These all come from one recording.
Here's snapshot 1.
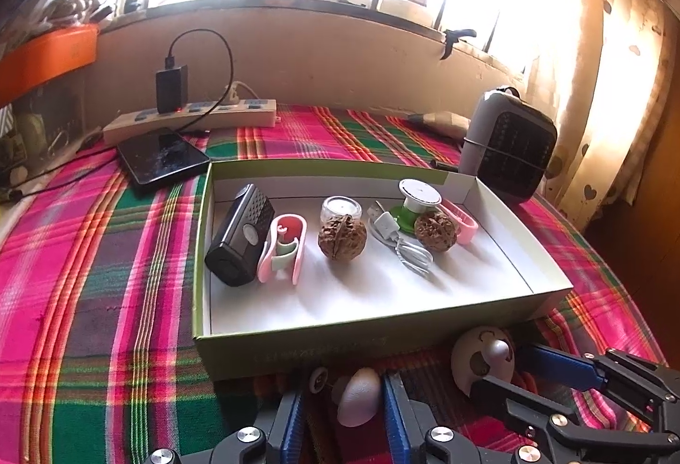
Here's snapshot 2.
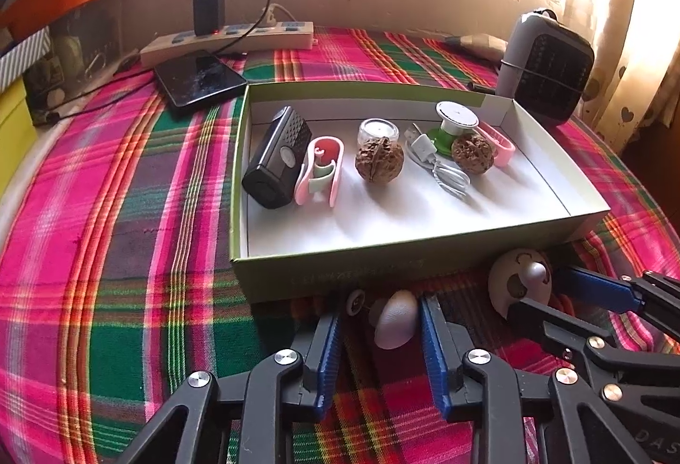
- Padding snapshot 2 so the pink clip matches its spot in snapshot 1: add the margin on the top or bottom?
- Top
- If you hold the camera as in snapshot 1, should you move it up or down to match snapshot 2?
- Down
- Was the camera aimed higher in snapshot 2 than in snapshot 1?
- No
